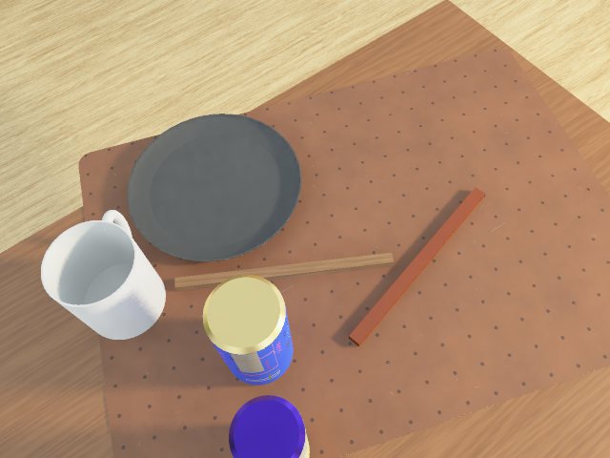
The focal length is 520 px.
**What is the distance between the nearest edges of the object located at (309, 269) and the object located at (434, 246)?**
1.4 cm

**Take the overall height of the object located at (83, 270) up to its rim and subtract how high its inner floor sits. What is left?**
9.0 cm

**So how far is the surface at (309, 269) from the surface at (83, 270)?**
22.9 cm

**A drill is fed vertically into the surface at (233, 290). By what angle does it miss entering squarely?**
0°

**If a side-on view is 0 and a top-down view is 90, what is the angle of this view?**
62°

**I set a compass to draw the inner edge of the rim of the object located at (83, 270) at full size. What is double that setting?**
8.1 cm

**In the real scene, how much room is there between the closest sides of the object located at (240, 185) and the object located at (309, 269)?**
1.3 cm

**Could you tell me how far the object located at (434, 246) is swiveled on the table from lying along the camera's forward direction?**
45°

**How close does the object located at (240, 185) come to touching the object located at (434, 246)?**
12.9 cm

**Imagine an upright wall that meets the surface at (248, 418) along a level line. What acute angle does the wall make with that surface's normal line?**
0°

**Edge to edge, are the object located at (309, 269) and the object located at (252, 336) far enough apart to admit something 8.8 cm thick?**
no

